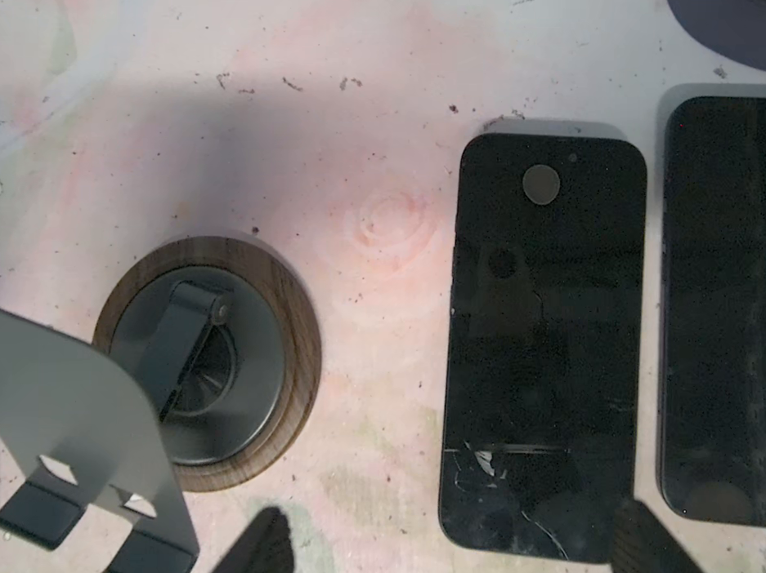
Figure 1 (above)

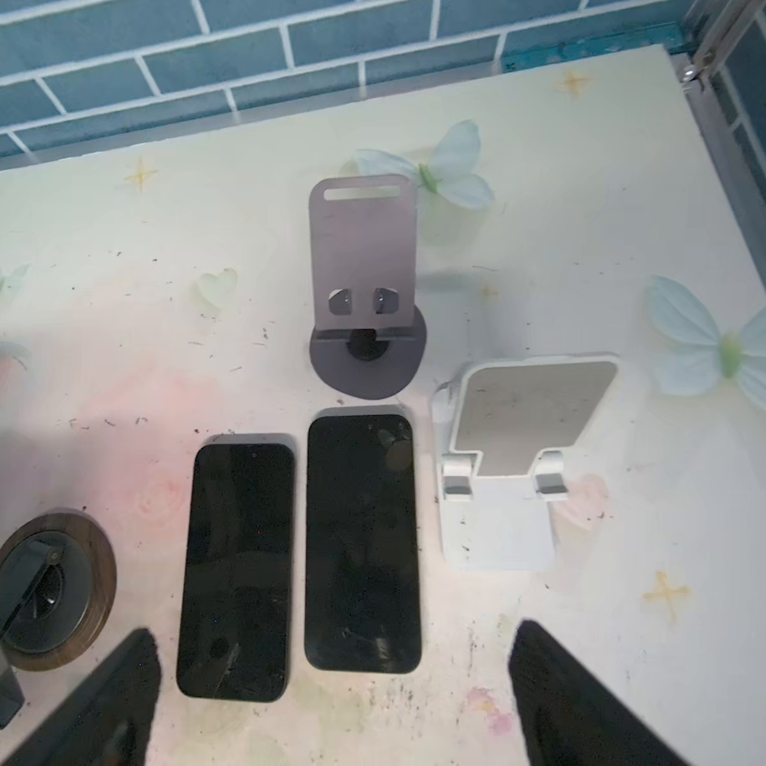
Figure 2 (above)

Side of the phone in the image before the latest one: right.
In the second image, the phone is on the left.
